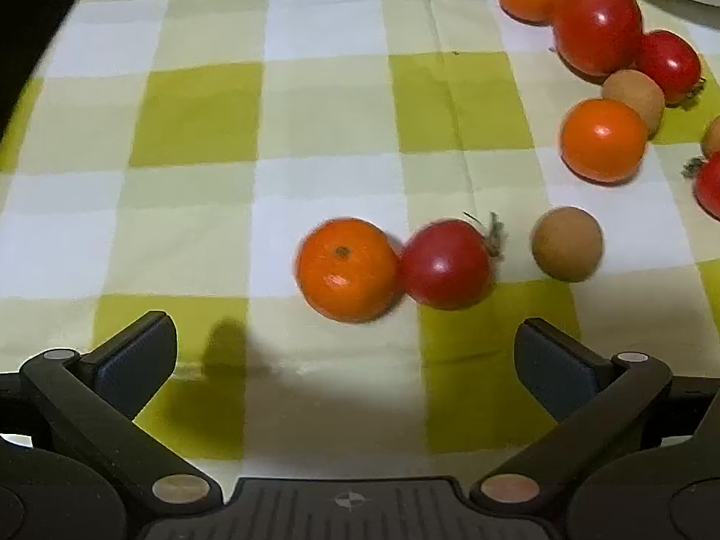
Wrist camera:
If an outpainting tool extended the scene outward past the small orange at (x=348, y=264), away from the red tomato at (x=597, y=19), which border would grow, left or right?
Left
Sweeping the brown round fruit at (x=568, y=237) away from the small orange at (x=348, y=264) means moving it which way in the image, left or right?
Right
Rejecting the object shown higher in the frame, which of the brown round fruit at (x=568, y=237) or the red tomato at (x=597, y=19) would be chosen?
The brown round fruit
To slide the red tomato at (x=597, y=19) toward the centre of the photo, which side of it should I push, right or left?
Right
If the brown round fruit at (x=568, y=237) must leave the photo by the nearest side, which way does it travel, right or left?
Right
